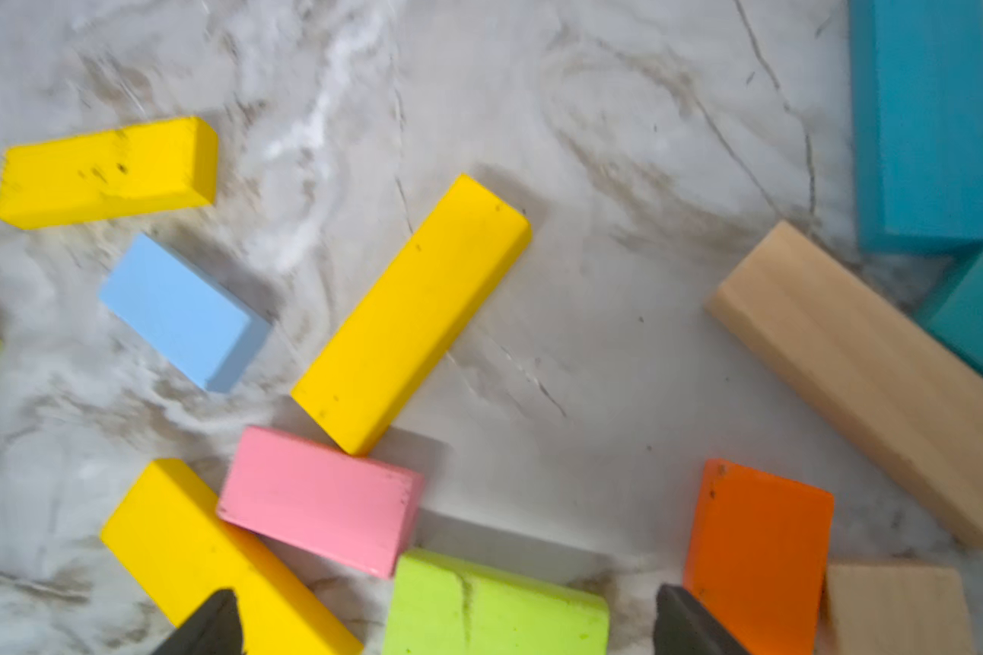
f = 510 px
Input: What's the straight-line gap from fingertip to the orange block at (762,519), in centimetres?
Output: 9.0
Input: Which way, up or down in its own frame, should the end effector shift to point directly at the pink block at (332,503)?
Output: down
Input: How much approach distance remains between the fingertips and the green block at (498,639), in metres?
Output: 0.027
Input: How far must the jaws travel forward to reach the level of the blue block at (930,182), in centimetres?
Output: 8.4
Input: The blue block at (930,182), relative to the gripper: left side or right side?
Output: right
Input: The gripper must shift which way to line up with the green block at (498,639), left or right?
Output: right
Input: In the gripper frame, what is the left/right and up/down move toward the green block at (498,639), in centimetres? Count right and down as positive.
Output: [1.2, 4.7]
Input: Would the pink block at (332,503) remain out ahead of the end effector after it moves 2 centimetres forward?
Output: yep
